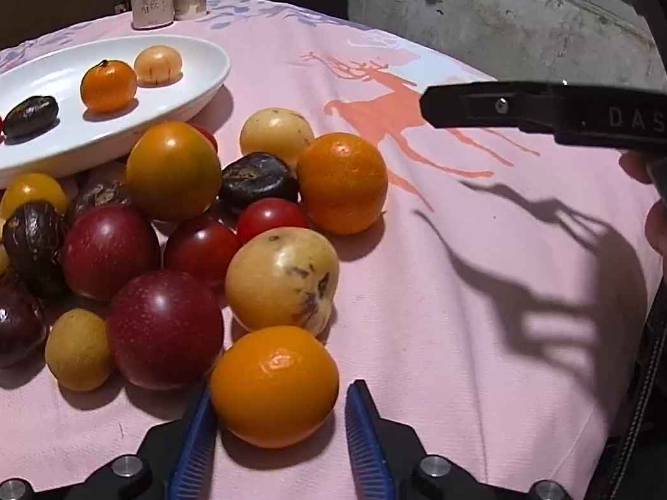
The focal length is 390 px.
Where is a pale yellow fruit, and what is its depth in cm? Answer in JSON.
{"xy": [283, 276], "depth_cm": 12.1}
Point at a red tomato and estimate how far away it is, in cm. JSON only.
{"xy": [269, 213], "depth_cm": 15.6}
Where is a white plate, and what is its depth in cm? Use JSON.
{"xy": [38, 77], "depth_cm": 29.6}
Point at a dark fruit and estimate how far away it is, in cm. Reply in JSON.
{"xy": [166, 328], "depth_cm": 11.0}
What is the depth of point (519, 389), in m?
0.126
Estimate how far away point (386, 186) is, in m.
0.165
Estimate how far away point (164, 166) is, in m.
0.130
